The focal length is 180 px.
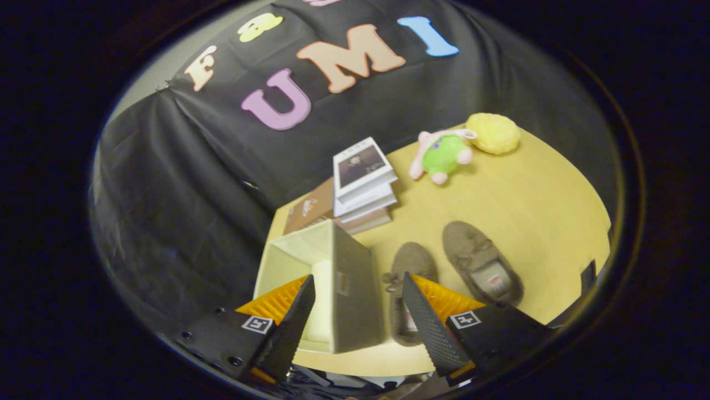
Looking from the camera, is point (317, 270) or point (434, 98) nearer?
point (317, 270)

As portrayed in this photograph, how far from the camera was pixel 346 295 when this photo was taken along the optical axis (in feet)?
0.762

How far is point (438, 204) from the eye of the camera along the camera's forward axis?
43.3cm

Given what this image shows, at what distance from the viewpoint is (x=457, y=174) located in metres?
0.468

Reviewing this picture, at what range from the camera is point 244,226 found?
87.6cm

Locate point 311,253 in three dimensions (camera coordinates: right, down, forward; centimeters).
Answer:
(-11.9, 13.0, 42.7)

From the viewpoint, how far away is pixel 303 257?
0.446 meters

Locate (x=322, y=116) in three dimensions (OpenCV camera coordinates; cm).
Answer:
(-17.1, -48.3, 73.6)

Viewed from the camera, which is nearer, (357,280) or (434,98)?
(357,280)

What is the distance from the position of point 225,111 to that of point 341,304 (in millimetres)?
1097

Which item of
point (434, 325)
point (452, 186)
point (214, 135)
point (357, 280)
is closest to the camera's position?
point (434, 325)

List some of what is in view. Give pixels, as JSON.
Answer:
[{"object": "yellow tabletop", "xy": [533, 211]}]

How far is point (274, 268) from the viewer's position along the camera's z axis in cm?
37.0

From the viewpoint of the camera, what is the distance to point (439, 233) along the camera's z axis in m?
0.375

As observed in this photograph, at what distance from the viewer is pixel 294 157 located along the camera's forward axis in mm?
900

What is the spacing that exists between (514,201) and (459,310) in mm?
401

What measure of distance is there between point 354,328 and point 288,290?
6.59 inches

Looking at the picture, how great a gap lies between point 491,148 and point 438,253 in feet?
1.285
